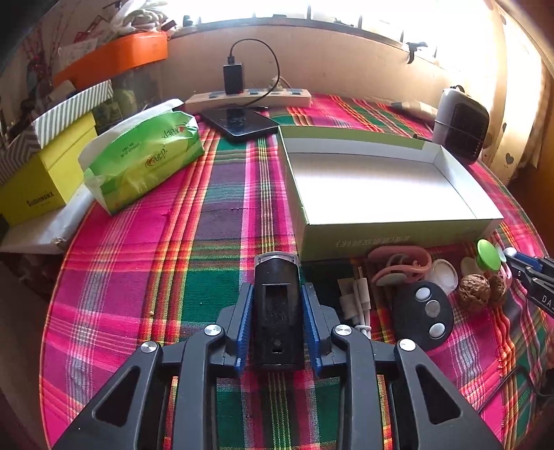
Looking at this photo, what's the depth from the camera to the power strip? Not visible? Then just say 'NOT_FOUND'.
~34.6 cm

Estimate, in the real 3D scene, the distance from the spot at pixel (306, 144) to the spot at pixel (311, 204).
~9.0 cm

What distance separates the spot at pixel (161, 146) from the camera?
~18.1 cm

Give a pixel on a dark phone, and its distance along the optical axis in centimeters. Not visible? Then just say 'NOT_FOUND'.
(239, 121), 28.1 cm

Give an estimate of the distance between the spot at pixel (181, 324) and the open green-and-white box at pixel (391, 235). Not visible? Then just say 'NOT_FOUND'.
~14.5 cm

